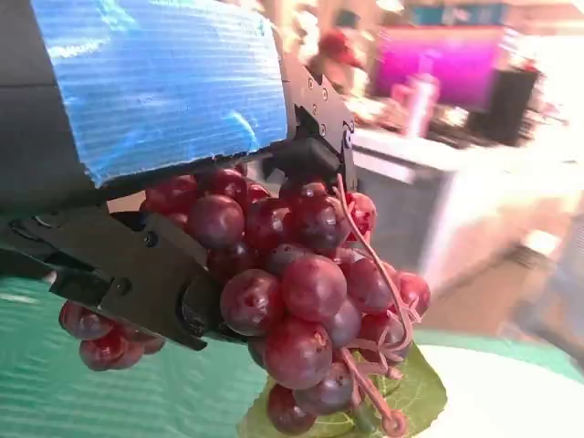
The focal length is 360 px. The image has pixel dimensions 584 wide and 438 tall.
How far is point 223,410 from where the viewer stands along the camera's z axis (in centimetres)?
27.2

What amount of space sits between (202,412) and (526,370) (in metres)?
0.310

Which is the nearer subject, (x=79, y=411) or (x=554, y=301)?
(x=79, y=411)

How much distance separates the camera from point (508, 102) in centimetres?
187.6

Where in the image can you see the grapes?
(301, 302)

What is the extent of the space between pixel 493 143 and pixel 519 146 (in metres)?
0.143

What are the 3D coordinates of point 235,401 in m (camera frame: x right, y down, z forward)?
(-0.043, 0.143, 0.282)

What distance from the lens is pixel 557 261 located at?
3.080 feet

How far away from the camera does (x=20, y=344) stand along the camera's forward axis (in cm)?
30.5

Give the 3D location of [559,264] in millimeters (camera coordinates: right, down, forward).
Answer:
(713, 114, 938)

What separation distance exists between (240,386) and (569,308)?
1040 mm

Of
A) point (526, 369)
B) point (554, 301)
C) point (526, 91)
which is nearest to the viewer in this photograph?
point (526, 369)

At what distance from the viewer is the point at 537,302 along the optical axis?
3.280 feet

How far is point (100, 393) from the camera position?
10.61 inches

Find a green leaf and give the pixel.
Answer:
[411, 397]

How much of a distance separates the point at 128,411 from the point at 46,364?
0.290 feet

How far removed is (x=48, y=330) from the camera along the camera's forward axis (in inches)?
12.75

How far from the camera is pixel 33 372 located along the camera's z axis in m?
0.279

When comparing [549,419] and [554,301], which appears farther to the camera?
[554,301]
